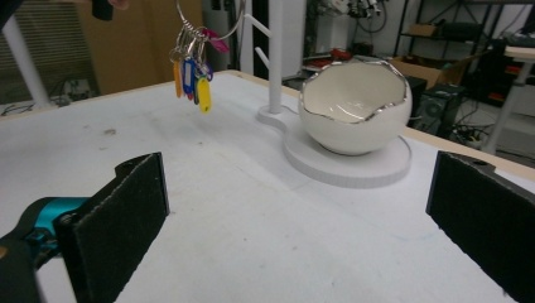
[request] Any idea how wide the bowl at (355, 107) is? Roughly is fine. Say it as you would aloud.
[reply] thirteen centimetres
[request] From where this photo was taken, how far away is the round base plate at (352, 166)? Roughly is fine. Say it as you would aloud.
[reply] thirty-three centimetres
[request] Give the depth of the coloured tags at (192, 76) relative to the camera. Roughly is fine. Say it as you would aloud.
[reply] thirty-five centimetres
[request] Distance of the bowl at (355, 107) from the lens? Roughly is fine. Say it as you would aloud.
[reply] thirty-eight centimetres
